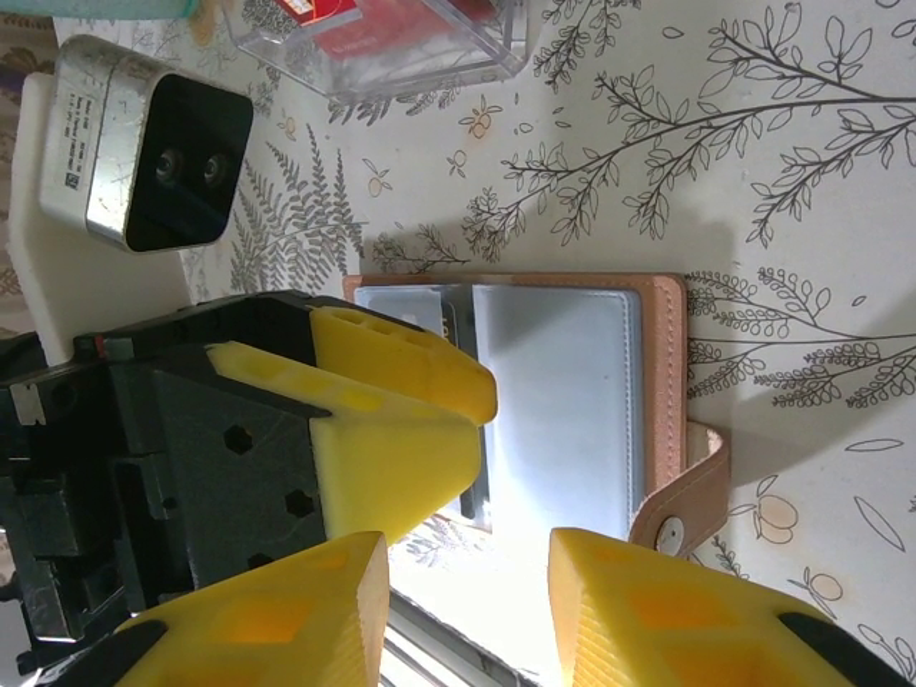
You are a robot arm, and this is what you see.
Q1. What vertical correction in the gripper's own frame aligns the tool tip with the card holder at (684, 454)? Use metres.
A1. It's 0.021 m down in the gripper's frame.

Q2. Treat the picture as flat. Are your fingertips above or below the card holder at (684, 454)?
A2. The fingertips appear below the card holder at (684, 454) in the picture.

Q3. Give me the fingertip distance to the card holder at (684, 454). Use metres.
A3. Close to 0.085 m.

